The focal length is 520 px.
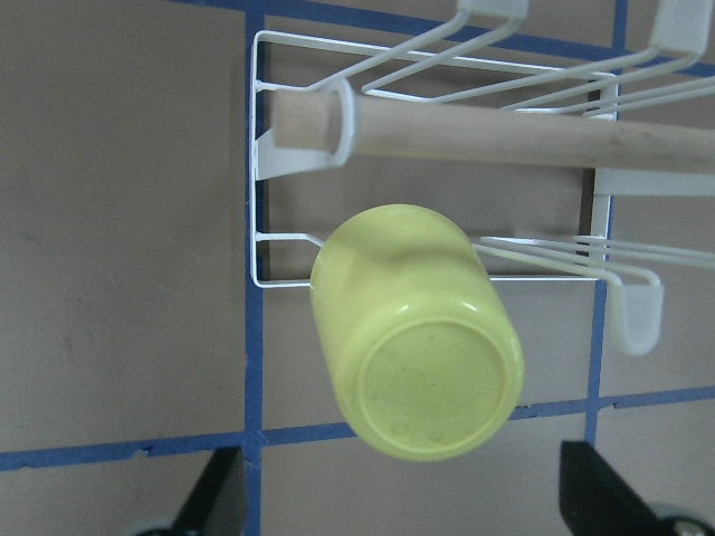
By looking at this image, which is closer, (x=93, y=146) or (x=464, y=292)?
(x=464, y=292)

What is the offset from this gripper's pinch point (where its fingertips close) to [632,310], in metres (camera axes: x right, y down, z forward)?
(0.078, -0.044, 0.010)

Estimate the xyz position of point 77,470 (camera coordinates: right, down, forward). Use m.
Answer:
(-0.149, 0.107, 0.273)

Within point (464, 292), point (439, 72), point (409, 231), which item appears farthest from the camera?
point (439, 72)

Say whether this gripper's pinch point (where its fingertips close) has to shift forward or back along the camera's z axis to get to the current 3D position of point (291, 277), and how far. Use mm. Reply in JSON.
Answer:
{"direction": "forward", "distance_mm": 134}

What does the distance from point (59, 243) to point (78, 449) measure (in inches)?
4.26

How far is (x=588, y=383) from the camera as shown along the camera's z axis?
0.365 meters

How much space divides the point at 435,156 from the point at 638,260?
296mm

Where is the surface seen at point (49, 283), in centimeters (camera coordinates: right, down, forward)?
(-15.4, 0.7, 25.8)

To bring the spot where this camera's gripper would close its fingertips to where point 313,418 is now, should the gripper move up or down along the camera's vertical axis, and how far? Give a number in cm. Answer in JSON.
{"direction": "down", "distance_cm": 3.2}

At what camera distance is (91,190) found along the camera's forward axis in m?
0.259

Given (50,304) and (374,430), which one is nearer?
(374,430)

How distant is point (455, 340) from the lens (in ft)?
0.482

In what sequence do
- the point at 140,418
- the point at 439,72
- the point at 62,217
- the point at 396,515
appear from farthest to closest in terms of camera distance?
the point at 396,515
the point at 439,72
the point at 140,418
the point at 62,217

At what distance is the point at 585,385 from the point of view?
36.4cm

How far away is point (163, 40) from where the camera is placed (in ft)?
0.854

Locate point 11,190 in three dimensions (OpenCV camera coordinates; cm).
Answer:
(-16.7, -3.7, 24.9)

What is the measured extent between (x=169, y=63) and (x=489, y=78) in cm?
18.2

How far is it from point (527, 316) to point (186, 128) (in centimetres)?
23.8

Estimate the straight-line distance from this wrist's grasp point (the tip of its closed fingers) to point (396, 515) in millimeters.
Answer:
201

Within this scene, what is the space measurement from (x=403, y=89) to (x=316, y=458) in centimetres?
22.3

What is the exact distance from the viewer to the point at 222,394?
29.1 cm

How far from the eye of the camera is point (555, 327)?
13.80 inches

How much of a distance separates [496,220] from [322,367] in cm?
14.1

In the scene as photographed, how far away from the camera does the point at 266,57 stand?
274 millimetres

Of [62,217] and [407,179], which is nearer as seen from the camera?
[62,217]

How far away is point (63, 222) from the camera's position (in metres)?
0.257
